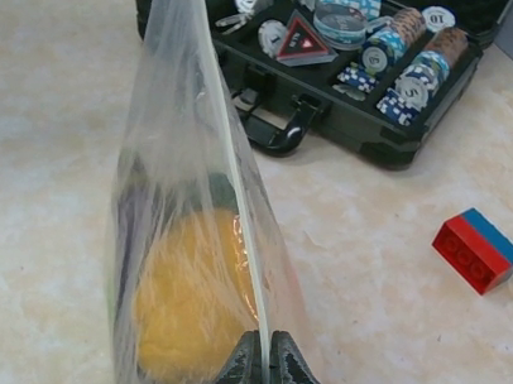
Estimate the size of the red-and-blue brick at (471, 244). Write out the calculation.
Real span ≈ 6.8 cm
Edge pixels: (447, 220), (506, 278)
Span in the image = √((506 − 447)² + (278 − 220)²) = 83 px
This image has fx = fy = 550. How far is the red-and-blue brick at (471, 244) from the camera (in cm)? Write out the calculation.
Distance = focal length × real span / span in the image = 550 × 6.8 / 83 = 45.1 cm
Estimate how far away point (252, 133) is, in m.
0.52
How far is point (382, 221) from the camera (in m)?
0.50
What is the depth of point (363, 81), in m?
0.54
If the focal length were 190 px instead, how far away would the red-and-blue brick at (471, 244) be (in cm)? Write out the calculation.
Distance = focal length × real span / span in the image = 190 × 6.8 / 83 = 15.6 cm
